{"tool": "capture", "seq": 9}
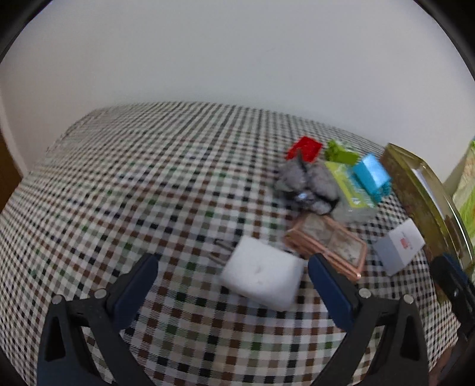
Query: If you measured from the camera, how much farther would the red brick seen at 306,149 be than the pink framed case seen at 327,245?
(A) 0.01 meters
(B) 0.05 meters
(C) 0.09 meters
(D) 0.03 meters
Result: (C)
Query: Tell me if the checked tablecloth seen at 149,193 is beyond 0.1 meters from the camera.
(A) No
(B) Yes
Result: (B)
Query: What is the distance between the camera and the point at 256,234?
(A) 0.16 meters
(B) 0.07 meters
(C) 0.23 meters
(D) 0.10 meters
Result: (A)
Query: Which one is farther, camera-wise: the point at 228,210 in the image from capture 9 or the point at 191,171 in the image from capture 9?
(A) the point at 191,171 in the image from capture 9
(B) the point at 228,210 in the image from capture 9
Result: (A)
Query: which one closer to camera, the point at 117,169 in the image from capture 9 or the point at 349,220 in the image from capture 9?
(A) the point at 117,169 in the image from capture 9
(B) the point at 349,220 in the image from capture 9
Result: (B)
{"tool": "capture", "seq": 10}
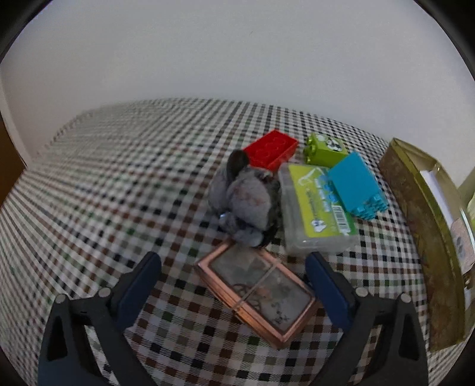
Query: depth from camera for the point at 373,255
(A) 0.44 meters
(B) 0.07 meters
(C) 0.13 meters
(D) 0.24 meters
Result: (C)
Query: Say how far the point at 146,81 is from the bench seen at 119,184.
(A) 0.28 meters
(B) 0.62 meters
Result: (A)
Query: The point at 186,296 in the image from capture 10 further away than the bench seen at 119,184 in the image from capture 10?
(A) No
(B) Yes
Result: (A)
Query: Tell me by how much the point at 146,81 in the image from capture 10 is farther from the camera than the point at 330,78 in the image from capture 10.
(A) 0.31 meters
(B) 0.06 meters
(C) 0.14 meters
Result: (B)
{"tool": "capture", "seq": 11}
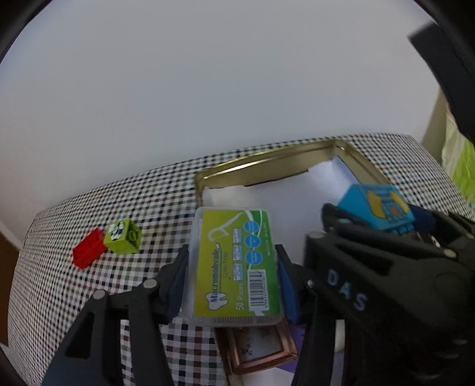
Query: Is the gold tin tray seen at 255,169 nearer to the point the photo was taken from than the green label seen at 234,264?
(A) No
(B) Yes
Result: (A)
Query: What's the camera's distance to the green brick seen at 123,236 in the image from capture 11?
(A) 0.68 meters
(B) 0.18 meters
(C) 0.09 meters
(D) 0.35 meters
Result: (B)
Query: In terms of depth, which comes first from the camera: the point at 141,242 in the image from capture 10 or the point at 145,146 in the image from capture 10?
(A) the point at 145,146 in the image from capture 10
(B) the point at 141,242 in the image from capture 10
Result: (B)
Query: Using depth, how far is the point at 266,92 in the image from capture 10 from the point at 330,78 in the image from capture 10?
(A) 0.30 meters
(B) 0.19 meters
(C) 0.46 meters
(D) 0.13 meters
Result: (D)
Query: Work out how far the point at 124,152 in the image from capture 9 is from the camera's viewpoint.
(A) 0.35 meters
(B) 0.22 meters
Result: (B)
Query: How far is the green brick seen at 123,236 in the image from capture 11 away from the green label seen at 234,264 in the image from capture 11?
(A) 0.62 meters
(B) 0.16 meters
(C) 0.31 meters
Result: (B)
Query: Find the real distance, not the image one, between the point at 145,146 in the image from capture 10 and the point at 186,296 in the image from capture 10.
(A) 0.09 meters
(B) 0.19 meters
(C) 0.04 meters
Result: (B)
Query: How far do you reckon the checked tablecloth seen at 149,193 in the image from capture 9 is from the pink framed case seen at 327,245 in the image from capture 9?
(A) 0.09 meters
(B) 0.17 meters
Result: (B)
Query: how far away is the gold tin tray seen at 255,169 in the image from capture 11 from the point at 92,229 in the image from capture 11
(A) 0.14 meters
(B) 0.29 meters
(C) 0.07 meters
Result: (B)
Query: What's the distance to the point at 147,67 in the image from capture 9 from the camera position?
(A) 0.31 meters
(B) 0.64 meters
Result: (A)
